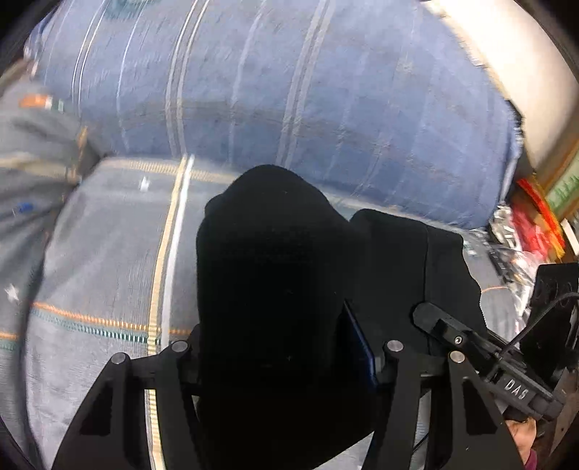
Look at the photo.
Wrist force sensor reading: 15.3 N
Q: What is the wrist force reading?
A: 15.3 N
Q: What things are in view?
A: A dark bundle of cloth, a blue plaid pillow, grey patterned bedding and parts of a gripper are in view.
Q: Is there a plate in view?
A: No, there is no plate in view.
Q: The bed at column 101, row 271 — depth?
A: roughly 14.8 cm
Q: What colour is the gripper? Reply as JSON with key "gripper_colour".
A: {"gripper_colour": "black"}
